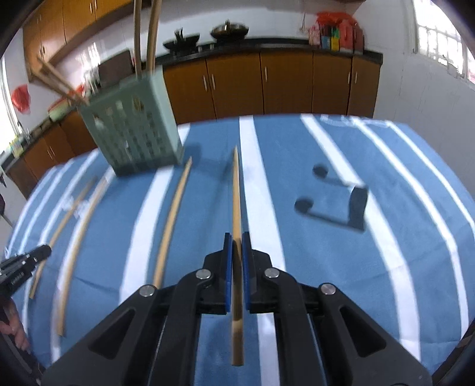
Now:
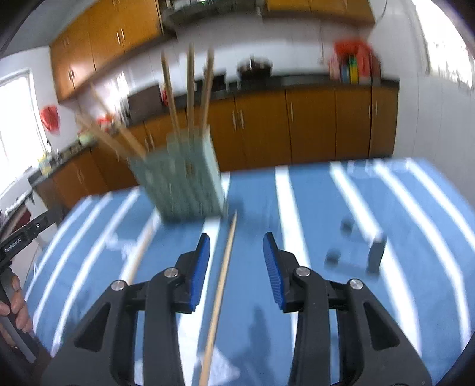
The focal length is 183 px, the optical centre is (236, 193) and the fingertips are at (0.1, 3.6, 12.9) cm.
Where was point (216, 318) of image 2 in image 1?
[162, 267]
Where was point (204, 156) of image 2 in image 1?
[153, 94]
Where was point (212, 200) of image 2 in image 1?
[165, 145]
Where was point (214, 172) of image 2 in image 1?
[167, 113]
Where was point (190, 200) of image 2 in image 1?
[142, 147]
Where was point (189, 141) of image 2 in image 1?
[137, 78]
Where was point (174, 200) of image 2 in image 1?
[125, 148]
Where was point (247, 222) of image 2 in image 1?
[203, 167]
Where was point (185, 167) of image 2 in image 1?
[134, 109]
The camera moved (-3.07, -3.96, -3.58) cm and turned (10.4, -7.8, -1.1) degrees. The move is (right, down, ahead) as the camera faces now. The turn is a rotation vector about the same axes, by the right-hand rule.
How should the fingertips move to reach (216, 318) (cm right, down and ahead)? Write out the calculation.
In image 1: (162, 267)
Lens distortion: too large to triangulate
Depth by eye ≈ 17.9 cm
Right of the camera ≈ -2.3 cm
Down from the camera ≈ 14.8 cm
Offset = (right, down, depth) − fingertips = (-2.3, 14.8, 17.9) − (0.1, 3.6, 12.9) = (-2.4, 11.2, 5.0) cm
Between the fingers? no
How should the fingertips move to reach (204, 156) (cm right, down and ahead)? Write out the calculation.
In image 1: (153, 94)
Lens distortion: too large to triangulate
Depth by eye ≈ 24.6 cm
Right of the camera ≈ -4.5 cm
Down from the camera ≈ -5.1 cm
Offset = (right, down, depth) − fingertips = (-4.5, -5.1, 24.6) − (0.1, 3.6, 12.9) = (-4.6, -8.7, 11.7) cm
Between the fingers? no
